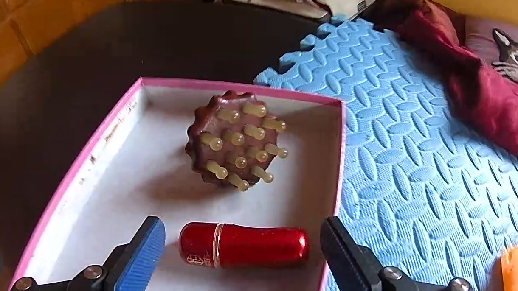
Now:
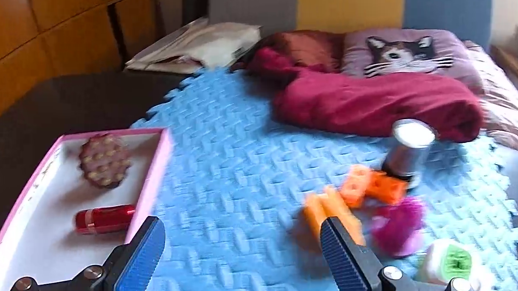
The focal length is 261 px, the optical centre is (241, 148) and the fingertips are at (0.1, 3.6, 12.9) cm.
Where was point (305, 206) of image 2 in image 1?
[501, 260]
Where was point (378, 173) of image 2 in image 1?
out of view
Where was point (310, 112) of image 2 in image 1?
[497, 122]
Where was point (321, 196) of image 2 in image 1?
out of view
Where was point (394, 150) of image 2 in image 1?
out of view
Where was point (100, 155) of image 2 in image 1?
[233, 127]
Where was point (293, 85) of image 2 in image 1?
[481, 79]
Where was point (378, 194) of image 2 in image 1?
out of view
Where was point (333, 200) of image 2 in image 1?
out of view
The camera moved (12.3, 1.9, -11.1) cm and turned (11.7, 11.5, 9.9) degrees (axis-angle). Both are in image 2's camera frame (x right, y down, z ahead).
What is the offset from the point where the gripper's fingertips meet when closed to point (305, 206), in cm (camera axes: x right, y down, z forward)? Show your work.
Match in image 1: (501, 260)
Lens distortion: too large to triangulate
Depth ~ 23.5 cm
Right of the camera ~ 5.9 cm
Down from the camera ~ 5.4 cm
From the fingertips = (right, down, depth) - fingertips = (5.9, 5.4, 23.5) - (0.1, 3.6, 12.9) = (5.8, 1.8, 10.6) cm
Between the fingers? no
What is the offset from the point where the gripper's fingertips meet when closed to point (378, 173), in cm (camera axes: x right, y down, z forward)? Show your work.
Match in image 1: out of view, so can't triangulate
Depth ~ 23.5 cm
Right of the camera ~ 13.7 cm
Down from the camera ~ 2.5 cm
From the fingertips = (right, down, depth) - fingertips = (13.7, 2.5, 23.5) - (0.1, 3.6, 12.9) = (13.6, -1.1, 10.6) cm
Between the fingers? no
